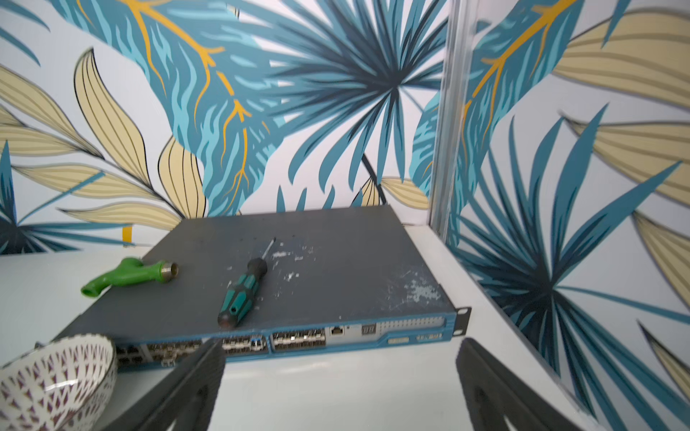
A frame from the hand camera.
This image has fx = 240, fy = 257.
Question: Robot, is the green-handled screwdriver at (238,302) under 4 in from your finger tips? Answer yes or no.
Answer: no

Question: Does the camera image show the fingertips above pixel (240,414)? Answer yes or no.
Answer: yes

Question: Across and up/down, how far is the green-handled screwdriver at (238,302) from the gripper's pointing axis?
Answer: left: 4.4 in, down: 4.4 in

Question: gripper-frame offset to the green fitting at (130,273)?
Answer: left: 11.1 in, down: 5.0 in, forward: 7.6 in

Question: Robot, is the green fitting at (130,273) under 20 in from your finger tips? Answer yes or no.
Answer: yes

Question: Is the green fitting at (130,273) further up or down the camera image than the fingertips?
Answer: up

